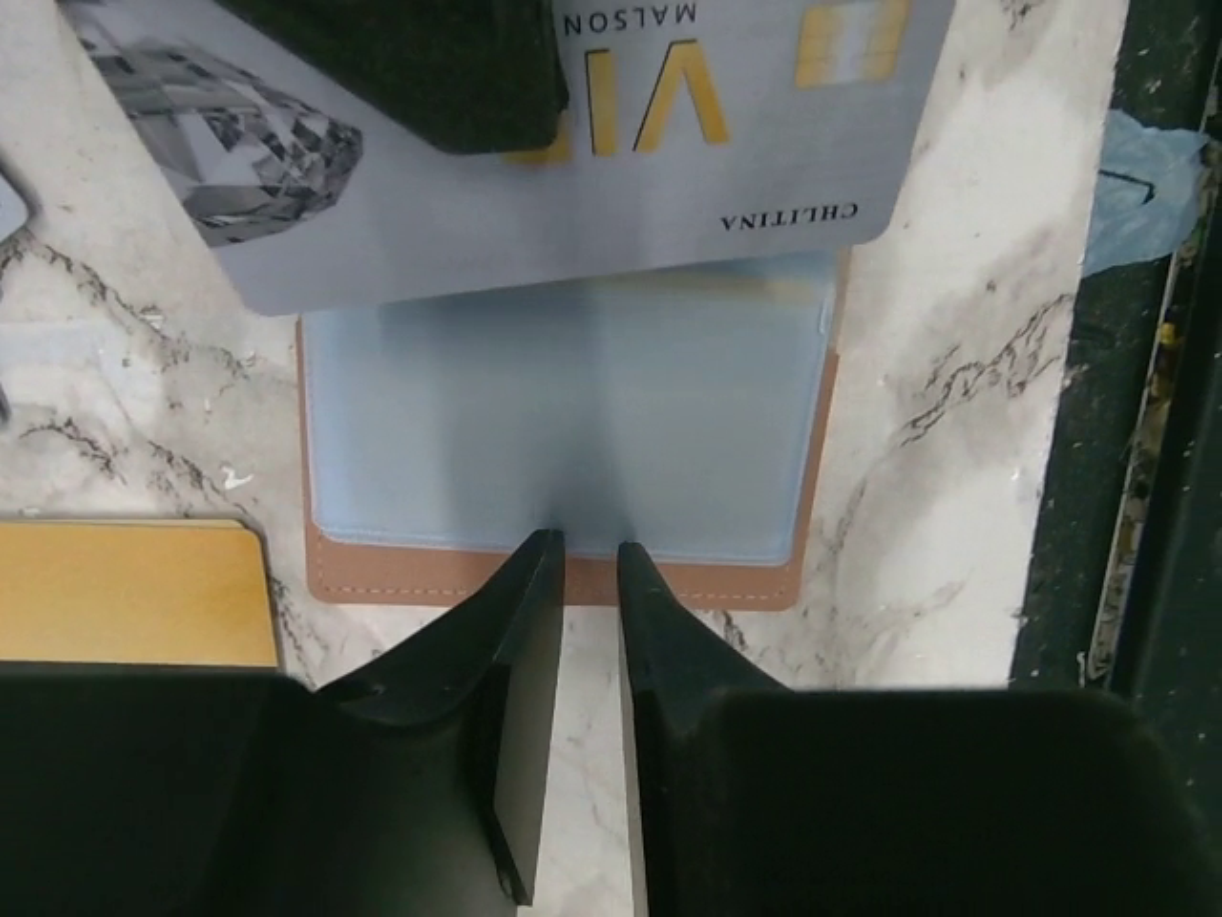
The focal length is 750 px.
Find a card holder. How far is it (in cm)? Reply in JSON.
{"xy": [646, 409], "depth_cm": 14.4}
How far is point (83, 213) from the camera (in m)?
0.138
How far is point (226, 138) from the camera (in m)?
0.078
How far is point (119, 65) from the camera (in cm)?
7.0
